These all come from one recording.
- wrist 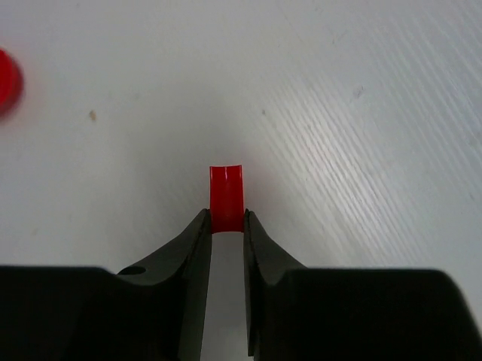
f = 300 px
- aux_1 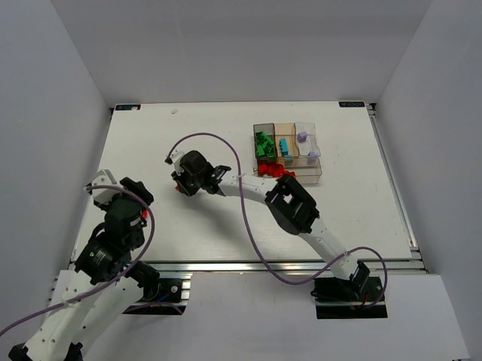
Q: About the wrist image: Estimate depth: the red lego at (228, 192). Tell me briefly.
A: Measured from the camera, the red lego at (228, 192) is 0.146 meters away.
